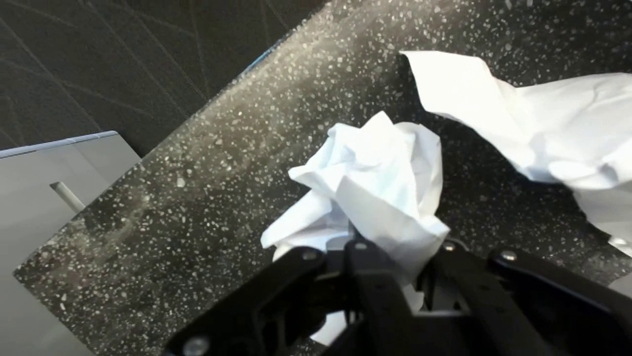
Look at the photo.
Q1. Farther one, the point at column 0, row 117 or the point at column 216, row 110?
A1. point at column 0, row 117

Q2. the point at column 118, row 183 vs the point at column 516, row 310, which is further away
A2. point at column 118, row 183

Q3. Distance, the point at column 0, row 117 to the point at column 216, row 110 (cm)?
A3. 128.8

Q4. Can you see whether the point at column 512, row 308 or the point at column 271, row 171 is farther from the camera?
A4. point at column 271, row 171

Q5. distance from camera to the point at column 462, row 90 (cm)?
A5. 17.0

